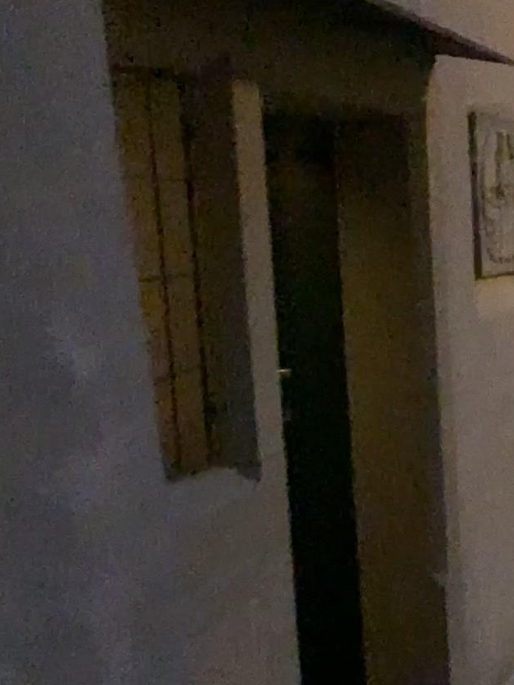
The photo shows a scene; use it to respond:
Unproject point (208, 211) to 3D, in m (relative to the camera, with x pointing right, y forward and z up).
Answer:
(-0.10, 2.85, 0.28)

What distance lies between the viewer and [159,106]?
2.81 m

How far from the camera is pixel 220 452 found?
9.32 ft

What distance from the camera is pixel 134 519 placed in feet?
5.31

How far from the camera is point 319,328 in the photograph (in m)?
4.34

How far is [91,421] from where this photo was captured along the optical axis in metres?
1.54

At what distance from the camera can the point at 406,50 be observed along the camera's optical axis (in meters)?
3.74

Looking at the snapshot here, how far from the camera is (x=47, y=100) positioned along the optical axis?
1525 mm

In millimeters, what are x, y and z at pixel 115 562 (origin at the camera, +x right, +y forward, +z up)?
(-168, 1561, -263)

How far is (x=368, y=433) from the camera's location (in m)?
4.23

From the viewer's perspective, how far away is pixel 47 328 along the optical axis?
58.6 inches
